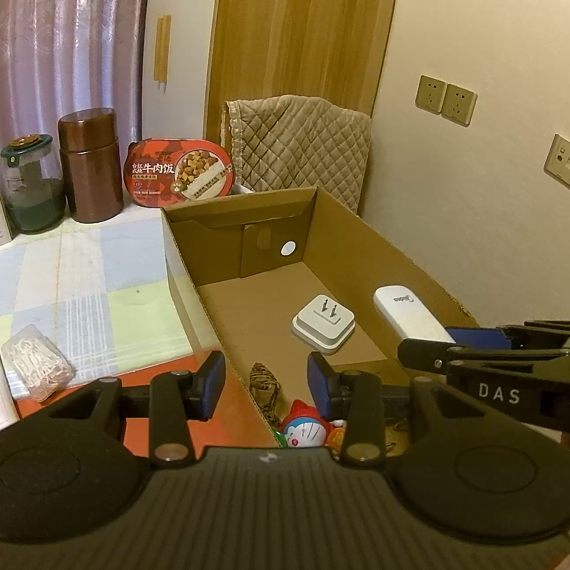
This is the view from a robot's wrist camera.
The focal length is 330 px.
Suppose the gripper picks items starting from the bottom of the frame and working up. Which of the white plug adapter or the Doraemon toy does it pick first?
The Doraemon toy
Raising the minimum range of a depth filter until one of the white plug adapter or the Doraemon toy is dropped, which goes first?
The Doraemon toy
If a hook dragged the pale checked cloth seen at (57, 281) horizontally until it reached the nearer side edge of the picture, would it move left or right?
Left
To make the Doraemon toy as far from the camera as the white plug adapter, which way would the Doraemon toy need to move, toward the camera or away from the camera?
Away from the camera
